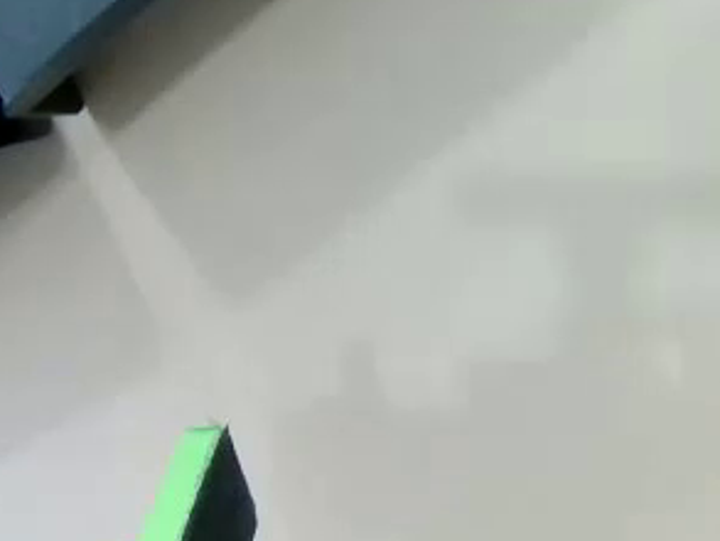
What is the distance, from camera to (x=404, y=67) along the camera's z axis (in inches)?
9.96

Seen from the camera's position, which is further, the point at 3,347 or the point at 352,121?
the point at 3,347

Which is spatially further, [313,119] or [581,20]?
[313,119]

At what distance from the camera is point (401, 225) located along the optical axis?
0.833ft

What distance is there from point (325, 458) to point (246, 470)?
0.084ft

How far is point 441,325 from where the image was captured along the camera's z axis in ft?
0.824

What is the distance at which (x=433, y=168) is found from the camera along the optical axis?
25.1cm

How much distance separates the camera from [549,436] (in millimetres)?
243

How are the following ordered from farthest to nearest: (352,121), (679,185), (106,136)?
1. (106,136)
2. (352,121)
3. (679,185)

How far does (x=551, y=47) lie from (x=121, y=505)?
19.6cm

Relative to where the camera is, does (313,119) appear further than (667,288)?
Yes

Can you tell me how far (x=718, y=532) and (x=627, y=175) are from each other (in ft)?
0.341

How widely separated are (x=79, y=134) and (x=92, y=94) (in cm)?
1.3

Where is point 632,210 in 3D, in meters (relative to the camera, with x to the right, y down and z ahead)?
(0.074, -0.016, 0.236)

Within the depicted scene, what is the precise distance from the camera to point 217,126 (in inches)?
10.61

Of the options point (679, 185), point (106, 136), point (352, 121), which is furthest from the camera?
point (106, 136)

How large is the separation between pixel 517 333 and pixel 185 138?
0.383 ft

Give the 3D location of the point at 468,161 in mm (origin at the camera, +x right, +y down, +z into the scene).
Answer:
(30, -31, 248)

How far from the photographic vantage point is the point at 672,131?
232 mm

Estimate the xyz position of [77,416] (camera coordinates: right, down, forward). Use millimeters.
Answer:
(-94, 49, 285)

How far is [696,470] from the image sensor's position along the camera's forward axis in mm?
232

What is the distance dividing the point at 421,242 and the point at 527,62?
59mm

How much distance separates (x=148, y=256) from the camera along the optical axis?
0.277 metres
